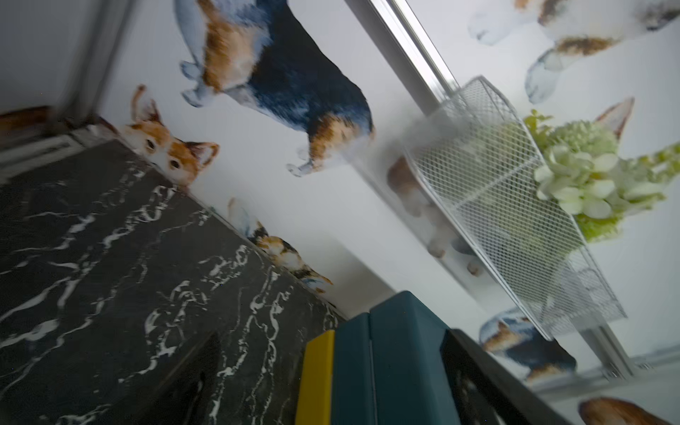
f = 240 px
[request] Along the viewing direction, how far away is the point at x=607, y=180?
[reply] The depth is 227 millimeters.
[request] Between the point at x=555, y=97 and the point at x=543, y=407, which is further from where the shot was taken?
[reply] I think the point at x=555, y=97.
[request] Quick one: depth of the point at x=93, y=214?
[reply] It's about 309 millimeters away.
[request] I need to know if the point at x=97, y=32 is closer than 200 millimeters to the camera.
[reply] no
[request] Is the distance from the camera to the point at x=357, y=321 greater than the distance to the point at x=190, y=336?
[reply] yes
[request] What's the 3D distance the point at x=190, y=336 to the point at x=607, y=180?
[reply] That's roughly 494 millimeters.
